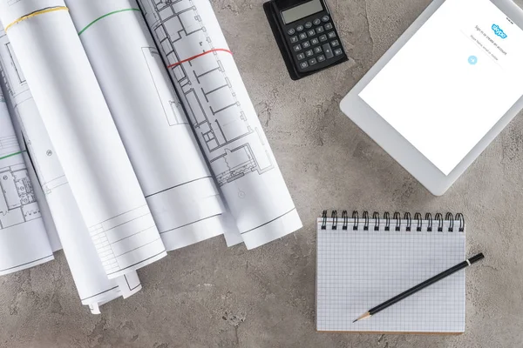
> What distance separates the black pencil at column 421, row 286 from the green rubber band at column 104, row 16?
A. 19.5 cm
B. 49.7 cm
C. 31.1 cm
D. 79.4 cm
B.
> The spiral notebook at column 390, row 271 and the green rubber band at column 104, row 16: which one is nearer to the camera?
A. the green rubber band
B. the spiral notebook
A.
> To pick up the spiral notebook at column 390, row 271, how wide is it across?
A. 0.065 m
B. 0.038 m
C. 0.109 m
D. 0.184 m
D.
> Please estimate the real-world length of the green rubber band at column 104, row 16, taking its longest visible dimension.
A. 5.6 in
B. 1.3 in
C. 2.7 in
C.
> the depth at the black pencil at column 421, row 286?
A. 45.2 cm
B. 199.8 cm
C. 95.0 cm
C.
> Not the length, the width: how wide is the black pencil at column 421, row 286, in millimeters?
6 mm
